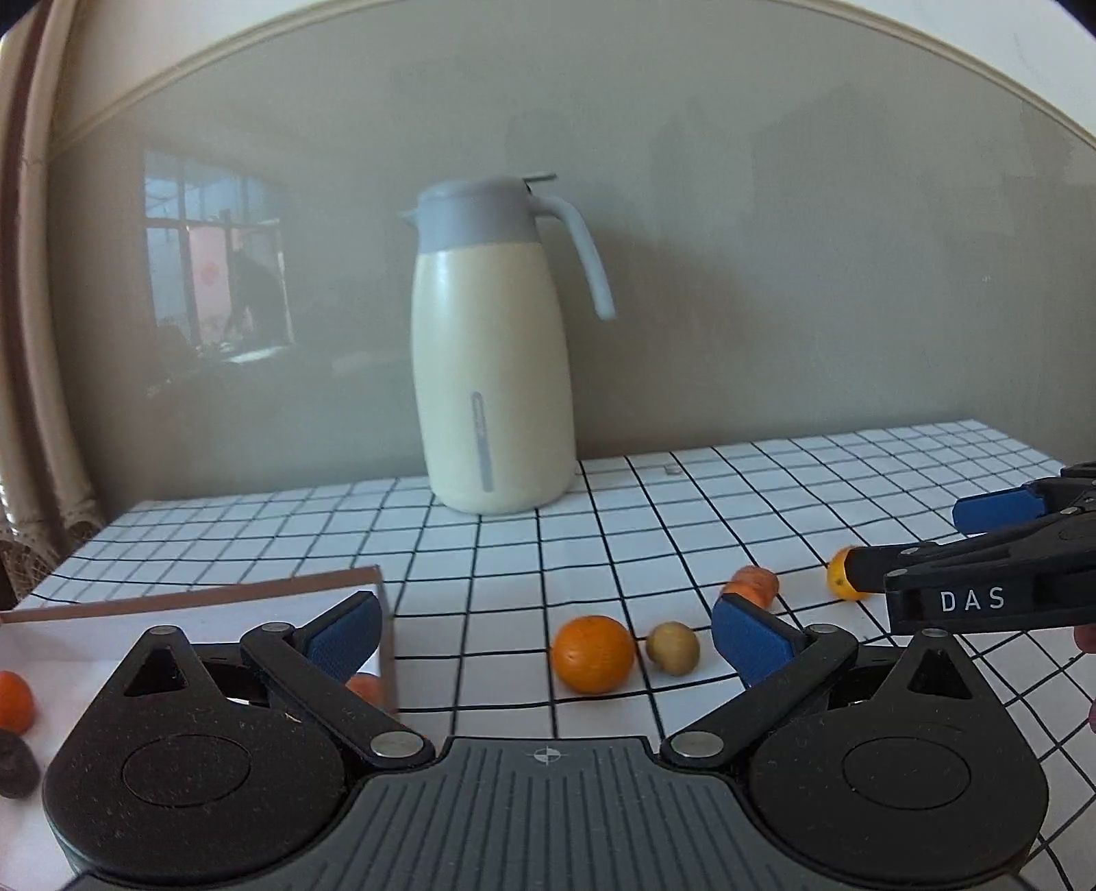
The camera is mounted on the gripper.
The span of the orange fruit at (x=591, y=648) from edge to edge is 3.9 centimetres.
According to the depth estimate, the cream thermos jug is 37.0 centimetres from the camera.
